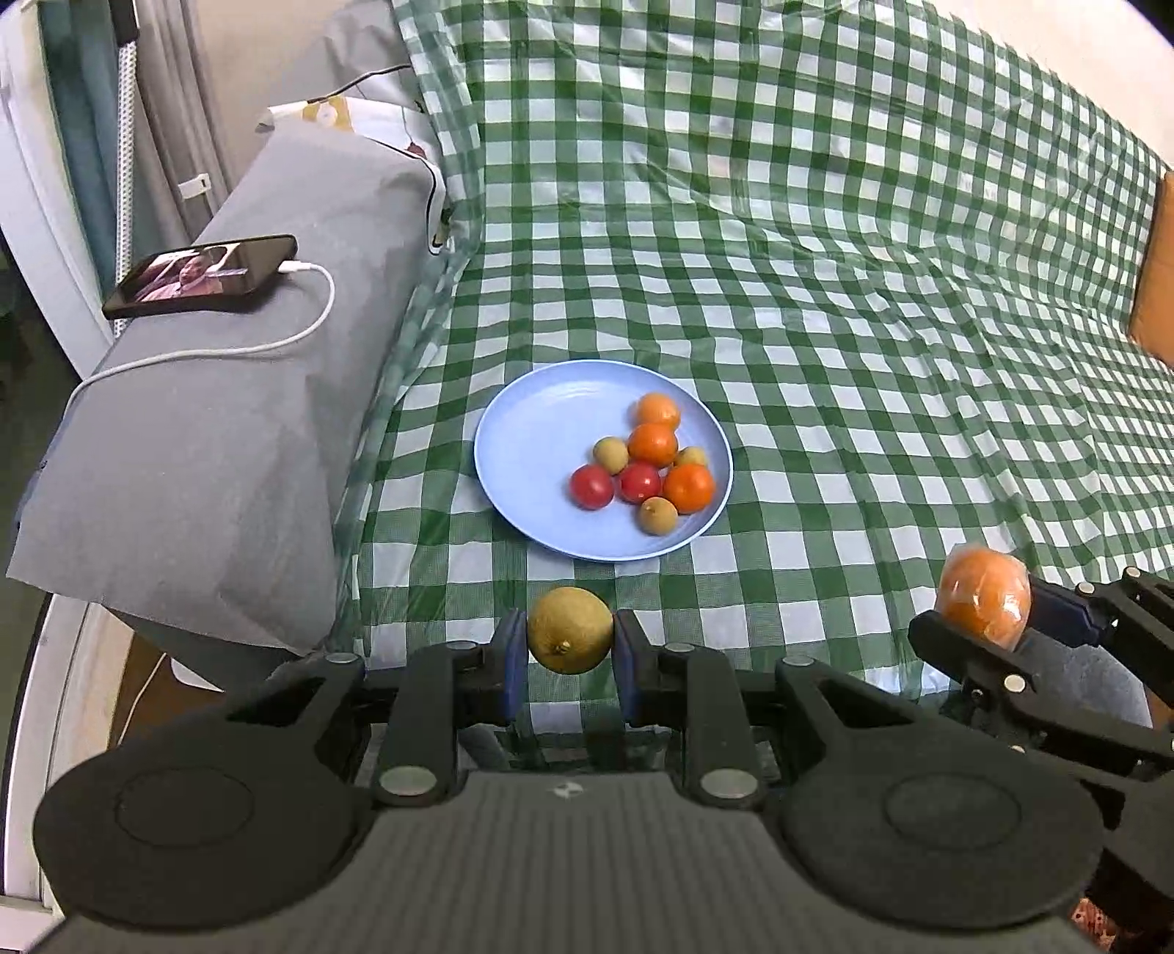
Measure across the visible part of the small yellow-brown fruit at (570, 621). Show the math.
True span ≈ 2.2 cm
Endpoints: (570, 587), (570, 675)
Span in pixels = 675 - 587 = 88 px
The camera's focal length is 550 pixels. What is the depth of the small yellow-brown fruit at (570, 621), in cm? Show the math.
Depth = focal length · true span / span in pixels = 550 · 2.2 / 88 = 13.8 cm
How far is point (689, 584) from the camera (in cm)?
37.2
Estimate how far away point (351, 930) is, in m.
0.034
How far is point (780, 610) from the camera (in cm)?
36.1
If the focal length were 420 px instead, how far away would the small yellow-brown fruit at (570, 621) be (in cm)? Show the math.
Depth = focal length · true span / span in pixels = 420 · 2.2 / 88 = 10.5 cm
